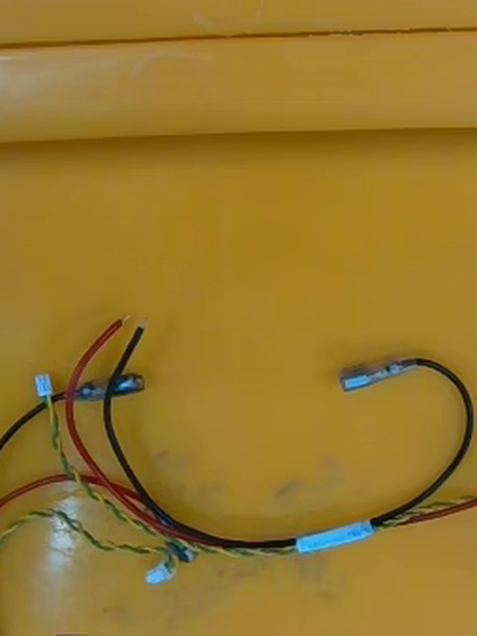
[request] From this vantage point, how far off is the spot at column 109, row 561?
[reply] Approximately 23.9 cm.
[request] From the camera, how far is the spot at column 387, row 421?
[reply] Approximately 21.2 cm.
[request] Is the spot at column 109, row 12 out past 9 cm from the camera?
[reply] Yes.
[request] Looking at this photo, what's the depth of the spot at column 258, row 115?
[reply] Approximately 12.3 cm.
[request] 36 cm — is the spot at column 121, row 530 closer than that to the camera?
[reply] Yes.
